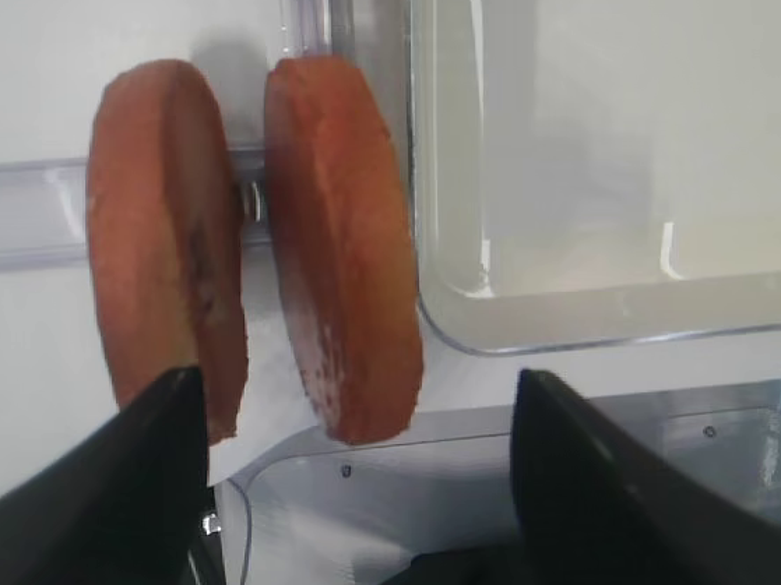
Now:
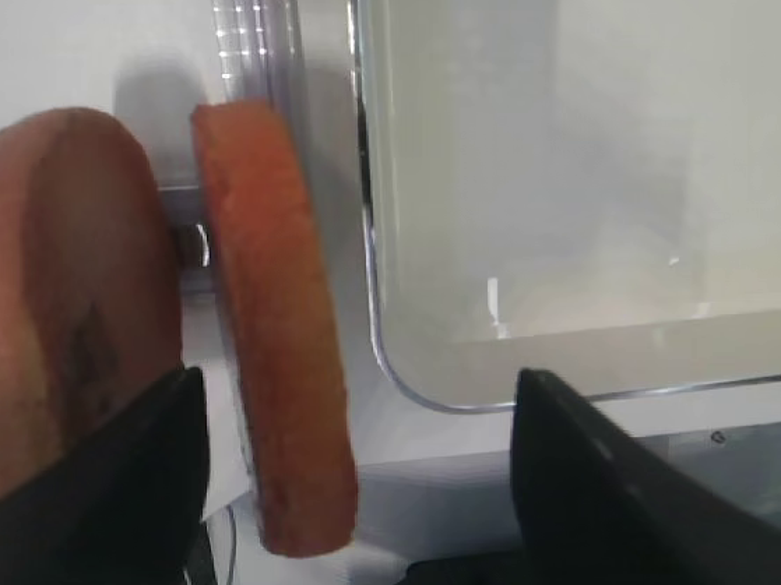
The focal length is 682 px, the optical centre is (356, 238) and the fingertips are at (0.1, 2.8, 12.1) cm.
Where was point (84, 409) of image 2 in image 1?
[199, 300]
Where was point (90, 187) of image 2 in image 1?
[194, 124]
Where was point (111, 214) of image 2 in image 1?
[205, 151]
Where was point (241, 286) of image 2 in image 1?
[333, 193]
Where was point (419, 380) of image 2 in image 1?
[443, 322]
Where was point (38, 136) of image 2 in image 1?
[158, 75]
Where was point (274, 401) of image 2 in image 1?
[360, 285]
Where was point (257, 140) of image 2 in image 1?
[340, 81]
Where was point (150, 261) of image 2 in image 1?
[225, 203]
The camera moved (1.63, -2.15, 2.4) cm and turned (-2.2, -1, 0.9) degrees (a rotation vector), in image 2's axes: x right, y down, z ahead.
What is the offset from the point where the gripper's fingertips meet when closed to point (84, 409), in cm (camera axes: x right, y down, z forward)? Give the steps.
Same point in image 1: (199, 300)
Lens distortion: small
Corrected for the turn = (199, 300) rotated by (2.2, 1, -0.9) degrees = (213, 276)
Shift in y = 276 - 409 = -133 px
Pixels from centre = 276 - 238 = 38 px
Depth = (focal length * move down - pixels from centre * move ahead) / shift = (682 * (-2.15) - 38 * 2.4) / (-133) = (-1466.3 - 91.2) / (-133) = -1557.5 / (-133) = 11.7 cm
Right of the camera = (x - centre x) * depth / focal length = (84 - 356) * 11.7 / 682 = -4.7 cm
Down from the camera = (y - centre y) * depth / focal length = (409 - 238) * 11.7 / 682 = 2.9 cm
Offset = (right, down, depth) - fingertips = (-4.7, 2.9, 11.7) - (0.1, 2.8, 12.1) = (-4.8, 0.1, -0.4) cm
Is that point where the fingertips would close? maybe
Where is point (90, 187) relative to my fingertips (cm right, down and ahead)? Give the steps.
Same point in image 1: (194, 124)
Lens distortion: small
Corrected for the turn = (194, 124) rotated by (2.2, 1, -0.9) degrees = (203, 100)
Shift in x = 203 - 90 = 113 px
Pixels from centre = 203 - 356 = -153 px
Depth = (focal length * move right - pixels from centre * move ahead) / shift = (682 * 1.63 - (-153) * 2.4) / 113 = (1111.66 - (-367.2)) / 113 = 1478.86 / 113 = 13.1 cm
Right of the camera = (x - centre x) * depth / focal length = (90 - 356) * 13.1 / 682 = -5.1 cm
Down from the camera = (y - centre y) * depth / focal length = (187 - 238) * 13.1 / 682 = -1.0 cm
Offset = (right, down, depth) - fingertips = (-5.1, -1.0, 13.1) - (0.1, 2.8, 12.1) = (-5.2, -3.8, 1.0) cm
Is that point where the fingertips would close? no
